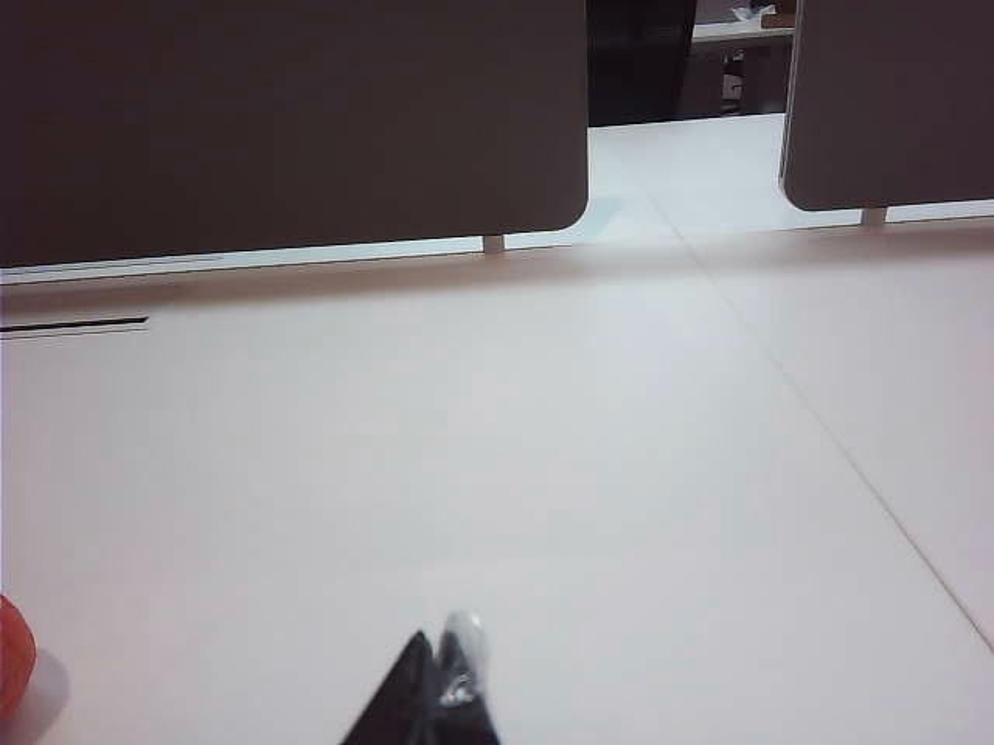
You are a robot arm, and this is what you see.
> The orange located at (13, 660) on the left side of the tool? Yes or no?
yes
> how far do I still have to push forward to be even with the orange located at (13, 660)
about 10.1 centimeters
